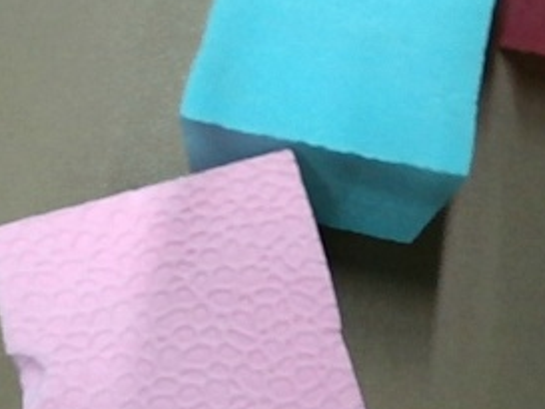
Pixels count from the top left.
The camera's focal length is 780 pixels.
estimated depth of the point at (398, 114) ... 15.4 centimetres
estimated depth of the point at (544, 218) ... 20.9 centimetres
estimated depth of the point at (222, 54) ... 15.6 centimetres
estimated depth of the point at (504, 82) ... 22.0 centimetres
